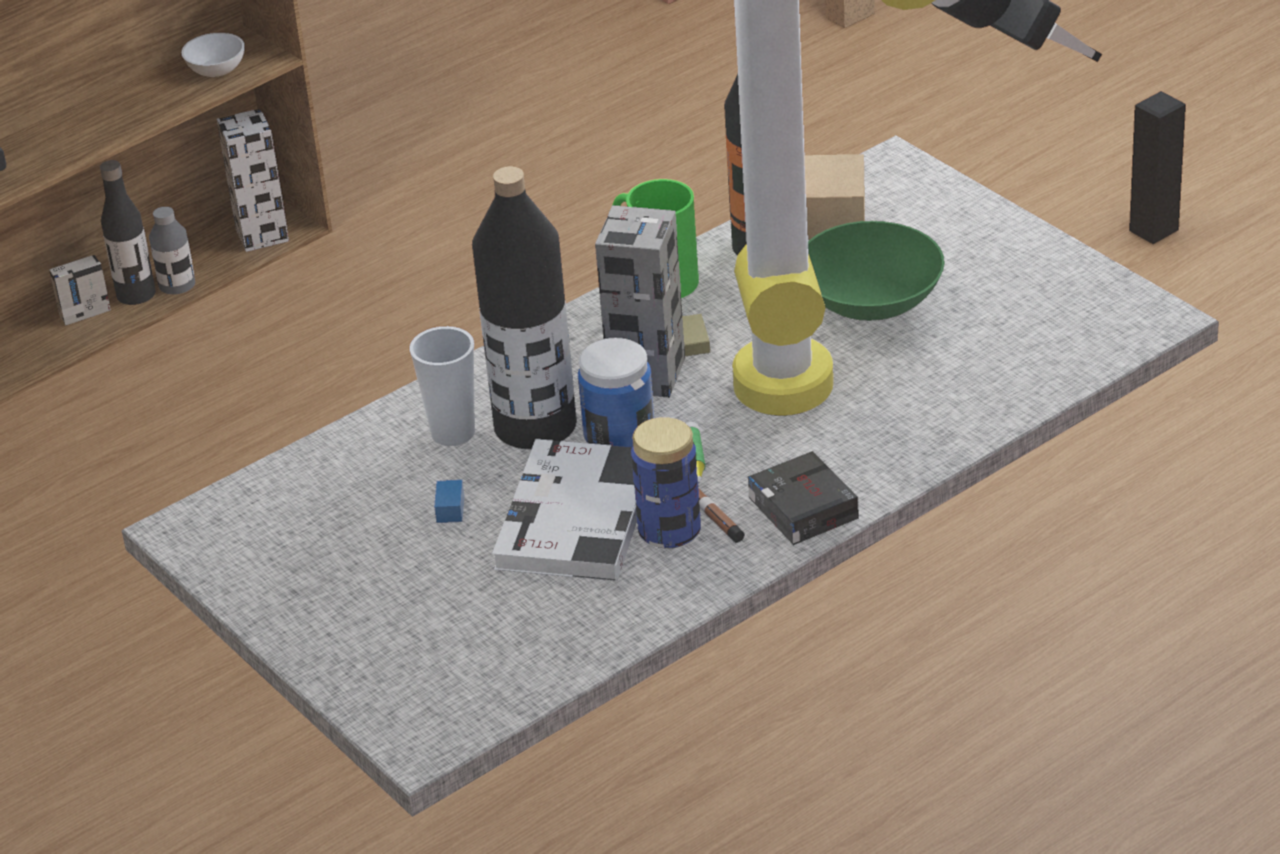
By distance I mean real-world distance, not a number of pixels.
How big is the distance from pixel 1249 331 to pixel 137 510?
1.600 meters

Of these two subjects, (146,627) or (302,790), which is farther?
(146,627)

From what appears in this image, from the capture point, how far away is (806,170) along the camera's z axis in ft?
11.130

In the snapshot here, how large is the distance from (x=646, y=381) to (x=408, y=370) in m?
1.358

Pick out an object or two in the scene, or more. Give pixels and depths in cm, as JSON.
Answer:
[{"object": "jar", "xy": [666, 483], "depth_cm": 291.9}, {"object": "block", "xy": [449, 501], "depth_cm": 302.4}]

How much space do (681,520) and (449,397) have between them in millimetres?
297

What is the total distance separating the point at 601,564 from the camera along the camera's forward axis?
2937 mm

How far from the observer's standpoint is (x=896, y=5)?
2780mm

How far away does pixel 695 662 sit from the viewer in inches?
151.26

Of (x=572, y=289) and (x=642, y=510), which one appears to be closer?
(x=642, y=510)

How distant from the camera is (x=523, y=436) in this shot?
310.8 centimetres

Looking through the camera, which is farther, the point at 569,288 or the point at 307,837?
the point at 569,288

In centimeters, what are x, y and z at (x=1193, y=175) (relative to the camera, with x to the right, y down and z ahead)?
(85.5, -38.9, 464.4)

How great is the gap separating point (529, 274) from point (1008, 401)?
0.530m

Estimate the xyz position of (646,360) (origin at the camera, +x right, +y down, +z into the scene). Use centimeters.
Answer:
(0.7, -6.8, 306.2)

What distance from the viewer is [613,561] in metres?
2.935

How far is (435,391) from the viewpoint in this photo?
307.9 centimetres

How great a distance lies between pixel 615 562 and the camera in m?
2.933
